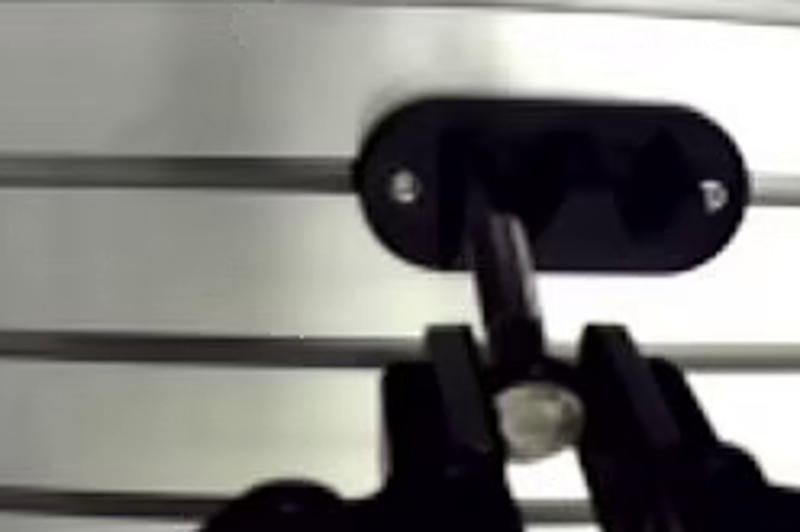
**Question:** Camera-to-black holder range?
1. 47.1 centimeters
2. 71.6 centimeters
3. 31.0 centimeters
**Answer:** 3

**Question:** the black holder, width
1. 14.6 centimeters
2. 7.9 centimeters
3. 4.3 centimeters
**Answer:** 3

**Question:** The black holder: how long?
1. 10.5 centimeters
2. 17.5 centimeters
**Answer:** 1

